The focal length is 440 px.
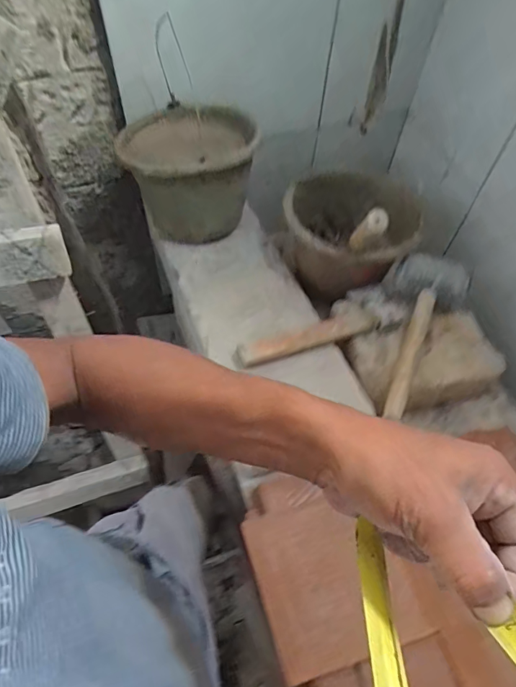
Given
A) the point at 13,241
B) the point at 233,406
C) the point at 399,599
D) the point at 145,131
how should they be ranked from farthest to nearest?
1. the point at 145,131
2. the point at 13,241
3. the point at 399,599
4. the point at 233,406

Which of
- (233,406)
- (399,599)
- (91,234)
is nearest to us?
(233,406)

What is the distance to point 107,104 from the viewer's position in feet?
2.769

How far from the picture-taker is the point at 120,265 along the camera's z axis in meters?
1.147

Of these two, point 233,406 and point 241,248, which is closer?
point 233,406

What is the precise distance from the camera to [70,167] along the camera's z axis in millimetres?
891

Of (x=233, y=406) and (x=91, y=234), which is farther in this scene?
(x=91, y=234)

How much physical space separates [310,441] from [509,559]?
10.6 cm

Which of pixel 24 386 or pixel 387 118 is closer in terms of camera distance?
pixel 24 386

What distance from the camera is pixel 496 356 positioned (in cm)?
72.3

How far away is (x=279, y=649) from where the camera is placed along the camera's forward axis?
1.538 ft

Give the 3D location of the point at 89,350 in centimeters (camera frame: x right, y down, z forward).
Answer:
(-12.1, 0.6, 31.7)

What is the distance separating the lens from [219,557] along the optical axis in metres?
1.304

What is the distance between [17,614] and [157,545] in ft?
1.258

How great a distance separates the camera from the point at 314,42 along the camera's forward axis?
895mm

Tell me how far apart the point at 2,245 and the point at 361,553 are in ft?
1.997

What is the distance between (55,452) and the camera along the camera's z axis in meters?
1.428

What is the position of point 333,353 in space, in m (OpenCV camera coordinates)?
(0.121, 0.020, 0.714)

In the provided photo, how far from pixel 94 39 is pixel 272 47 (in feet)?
1.103

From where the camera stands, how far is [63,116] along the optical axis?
82.1 cm

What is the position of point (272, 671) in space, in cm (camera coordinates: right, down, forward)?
(3.8, 89.2, 111.4)

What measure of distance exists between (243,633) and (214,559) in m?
0.219

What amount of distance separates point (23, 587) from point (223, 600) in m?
1.216
